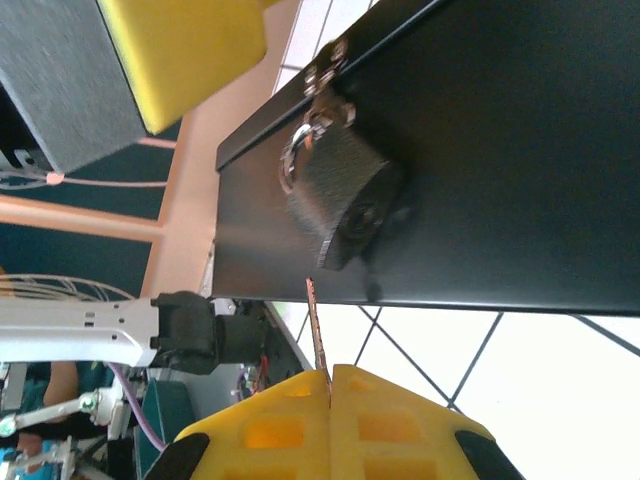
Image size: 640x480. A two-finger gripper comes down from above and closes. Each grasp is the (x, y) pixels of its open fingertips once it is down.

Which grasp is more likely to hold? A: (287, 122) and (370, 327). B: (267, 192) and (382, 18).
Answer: A

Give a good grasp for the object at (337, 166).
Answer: [[292, 114], [385, 282]]

